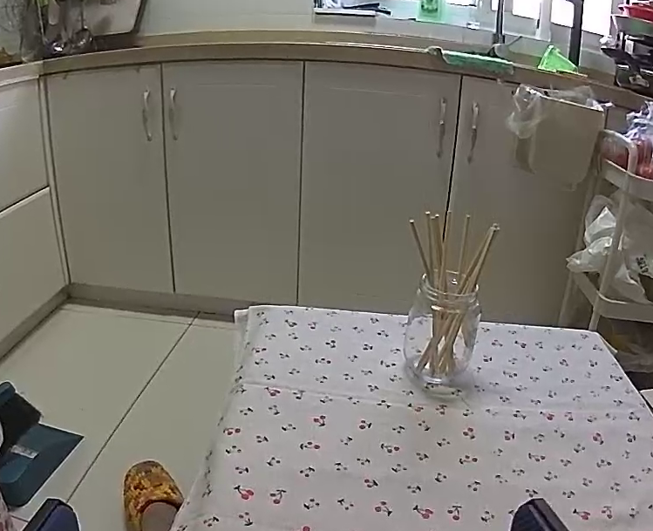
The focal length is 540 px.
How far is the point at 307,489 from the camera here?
0.454 meters

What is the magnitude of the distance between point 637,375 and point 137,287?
144.7 cm

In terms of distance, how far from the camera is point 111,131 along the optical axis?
1.387 m

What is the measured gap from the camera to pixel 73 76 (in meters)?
1.330

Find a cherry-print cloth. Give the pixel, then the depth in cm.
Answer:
[435, 511], 43.9 cm

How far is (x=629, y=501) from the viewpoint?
0.444 m

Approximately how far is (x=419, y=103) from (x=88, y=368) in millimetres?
1087

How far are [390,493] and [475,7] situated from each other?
1.738 metres

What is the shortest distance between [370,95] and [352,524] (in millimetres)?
1061

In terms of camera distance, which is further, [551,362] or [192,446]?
[192,446]

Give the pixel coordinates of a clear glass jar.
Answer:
[442,345]

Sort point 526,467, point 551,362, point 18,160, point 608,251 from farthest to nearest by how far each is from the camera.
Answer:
point 18,160 → point 608,251 → point 551,362 → point 526,467

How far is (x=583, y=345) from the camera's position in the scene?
0.719m

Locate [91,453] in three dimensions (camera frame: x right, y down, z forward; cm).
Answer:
(-51.1, 39.8, 103.7)

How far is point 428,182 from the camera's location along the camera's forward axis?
1.325 metres

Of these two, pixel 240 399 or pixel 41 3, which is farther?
pixel 41 3

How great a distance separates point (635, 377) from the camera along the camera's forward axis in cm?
118.8

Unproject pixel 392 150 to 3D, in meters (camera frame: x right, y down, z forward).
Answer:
(0.164, -0.288, 1.310)

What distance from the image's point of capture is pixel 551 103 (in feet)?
3.496
